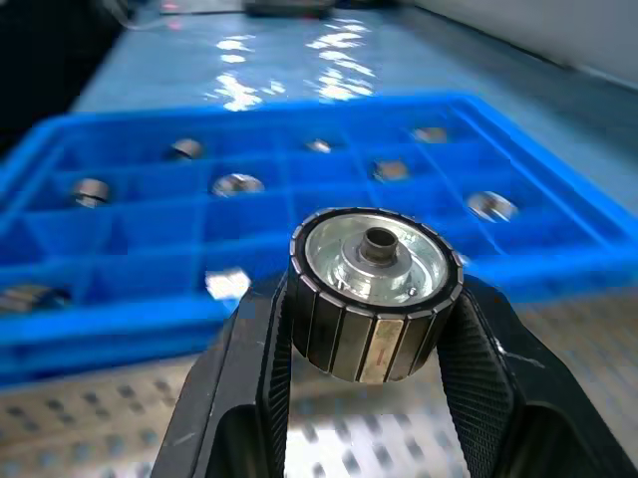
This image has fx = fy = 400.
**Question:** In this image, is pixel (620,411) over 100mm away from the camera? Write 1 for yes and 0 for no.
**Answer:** 1

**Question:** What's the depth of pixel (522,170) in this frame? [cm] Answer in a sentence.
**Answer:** Pixel (522,170) has a depth from the camera of 26.4cm.

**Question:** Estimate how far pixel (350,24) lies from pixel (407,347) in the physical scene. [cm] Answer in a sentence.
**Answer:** Measured in 3D, the distance from pixel (407,347) to pixel (350,24) is 86.9cm.

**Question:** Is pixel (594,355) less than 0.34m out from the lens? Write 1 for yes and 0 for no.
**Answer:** 1

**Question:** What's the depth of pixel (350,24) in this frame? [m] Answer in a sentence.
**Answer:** In camera coordinates, pixel (350,24) has a depth of 0.804m.

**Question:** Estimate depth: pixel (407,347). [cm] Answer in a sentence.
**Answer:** In camera coordinates, pixel (407,347) has a depth of 7.6cm.

